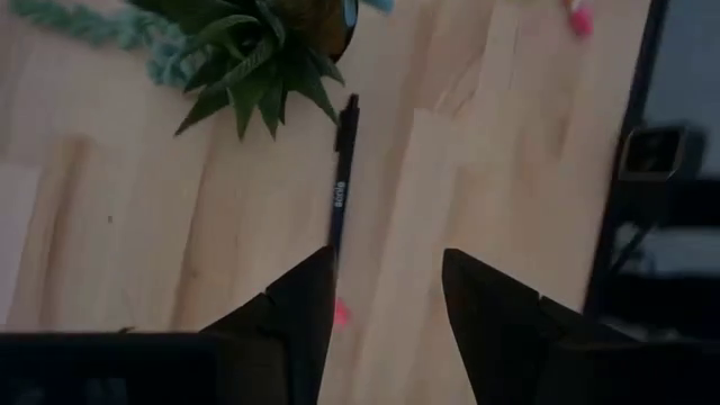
In the gripper's camera frame: up or down to point at the pink eraser at (581, 18)?
up
does the black pen fall within 0.1 meters of gripper tips
Nope
Do I correct left or right to get aligned with the pink eraser at (581, 18)?
right
gripper pushed 0.1 meters where it points... still short of the pink eraser at (581, 18)?
Yep
